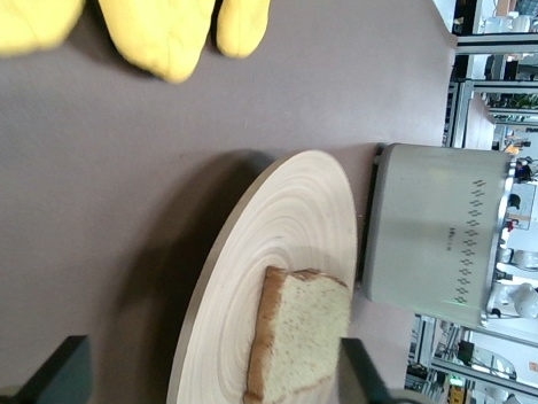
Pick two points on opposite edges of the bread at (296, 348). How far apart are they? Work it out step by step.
Actual size ~ 11.4 cm
Opposite edges: (287, 397), (312, 268)
Size in pixels = sqrt((312 - 287)**2 + (397 - 268)**2) = 131 px
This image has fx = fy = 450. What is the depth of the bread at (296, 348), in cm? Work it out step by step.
Depth = focal length * actual size / size in pixels = 450 * 11.4 / 131 = 39.2 cm
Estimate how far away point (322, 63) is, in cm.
44.5
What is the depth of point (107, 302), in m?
0.239
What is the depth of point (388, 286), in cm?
64.8
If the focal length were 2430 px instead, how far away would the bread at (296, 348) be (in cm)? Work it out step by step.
Depth = focal length * actual size / size in pixels = 2430 * 11.4 / 131 = 211.5 cm
